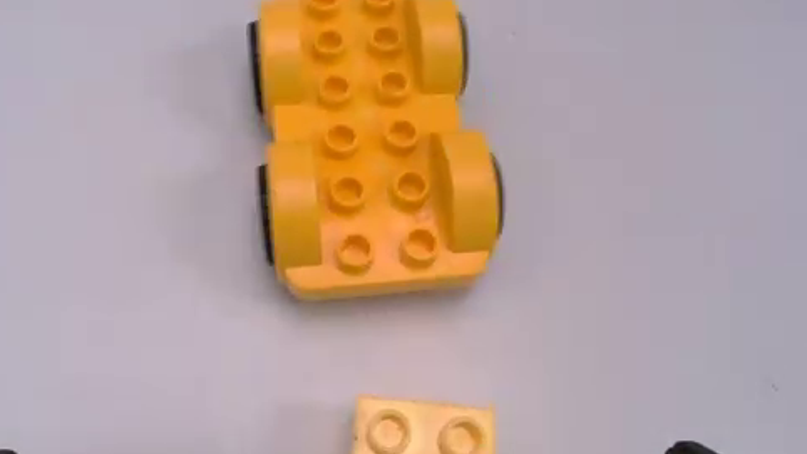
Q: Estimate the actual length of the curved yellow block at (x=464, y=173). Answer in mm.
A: Approximately 29 millimetres.
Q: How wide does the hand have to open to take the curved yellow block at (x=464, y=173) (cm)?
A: Approximately 1.5 centimetres.
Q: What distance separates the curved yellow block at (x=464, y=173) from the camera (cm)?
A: Around 15.6 centimetres.
